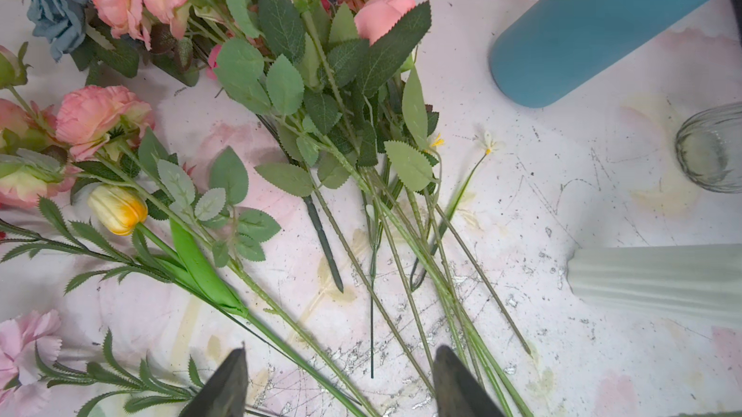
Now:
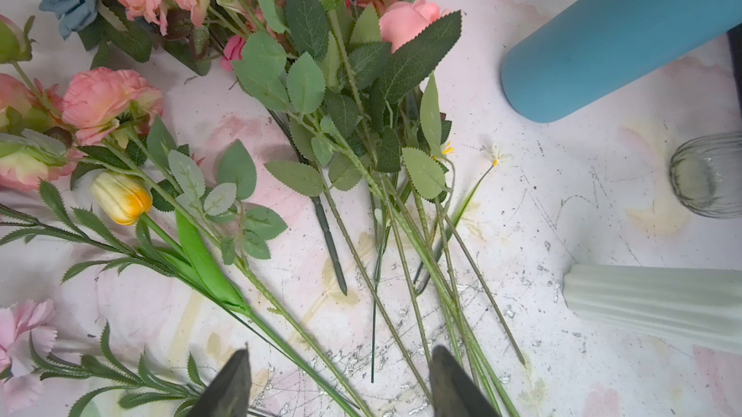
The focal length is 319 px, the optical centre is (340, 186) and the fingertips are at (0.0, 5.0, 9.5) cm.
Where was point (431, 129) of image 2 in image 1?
[415, 121]
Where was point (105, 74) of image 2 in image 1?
[94, 91]
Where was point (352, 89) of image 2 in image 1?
[332, 87]
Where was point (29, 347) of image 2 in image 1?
[35, 356]
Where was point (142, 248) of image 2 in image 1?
[140, 256]
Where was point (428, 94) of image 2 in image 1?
[410, 86]
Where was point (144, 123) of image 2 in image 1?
[136, 135]
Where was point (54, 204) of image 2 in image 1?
[54, 219]
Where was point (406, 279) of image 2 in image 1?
[400, 274]
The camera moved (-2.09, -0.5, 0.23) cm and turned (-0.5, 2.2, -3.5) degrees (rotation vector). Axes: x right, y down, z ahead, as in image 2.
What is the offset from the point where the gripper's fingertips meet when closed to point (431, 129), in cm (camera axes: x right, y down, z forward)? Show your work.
Match in image 1: (415, 121)
Lens distortion: small
Corrected for the turn = (415, 121) rotated by (0.5, -2.2, 3.5) degrees = (406, 123)
Disparity in x = 406 − 431 = -25 px
Pixels from centre = 406 − 340 = 66 px
Depth = (focal length × move right − pixels from centre × move ahead) ÷ disparity = (319 × (-2.09) − 66 × 0.23) ÷ (-25) = (-666.71 − 15.18) ÷ (-25) = -681.89 ÷ (-25) = 27.3 cm
Right of the camera ≈ 7.8 cm
Down from the camera ≈ -4.6 cm
Offset = (right, down, depth) − fingertips = (7.8, -4.6, 27.3) − (0.0, 5.0, 9.5) = (7.8, -9.6, 17.8) cm
Between the fingers? no
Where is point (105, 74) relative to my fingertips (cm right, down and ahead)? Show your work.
Match in image 1: (94, 91)
Lens distortion: small
Corrected for the turn = (94, 91) rotated by (0.5, -2.2, 3.5) degrees = (80, 69)
Disparity in x = 80 − 105 = -25 px
Pixels from centre = 80 − 340 = -260 px
Depth = (focal length × move right − pixels from centre × move ahead) ÷ disparity = (319 × (-2.09) − (-260) × 0.23) ÷ (-25) = (-666.71 − (-59.8)) ÷ (-25) = -606.91 ÷ (-25) = 24.3 cm
Right of the camera ≈ -18.0 cm
Down from the camera ≈ -8.0 cm
Offset = (right, down, depth) − fingertips = (-18.0, -8.0, 24.3) − (0.0, 5.0, 9.5) = (-18.0, -13.0, 14.8) cm
Between the fingers? no
